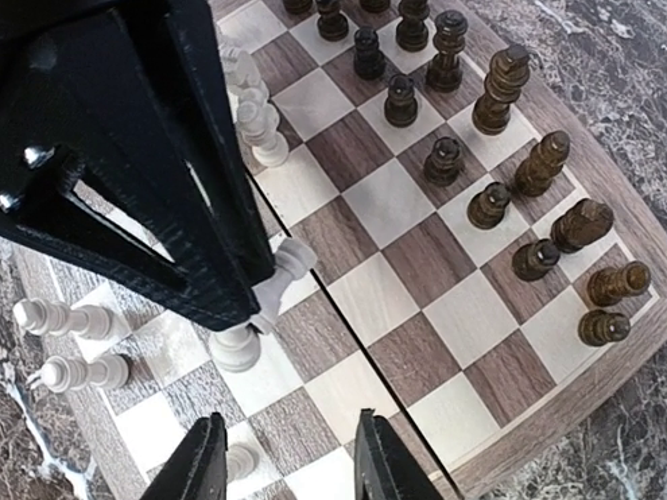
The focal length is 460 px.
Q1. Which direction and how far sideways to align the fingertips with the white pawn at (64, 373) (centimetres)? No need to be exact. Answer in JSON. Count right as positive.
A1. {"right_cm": -9}

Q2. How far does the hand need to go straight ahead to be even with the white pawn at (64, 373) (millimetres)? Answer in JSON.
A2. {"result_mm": 53}

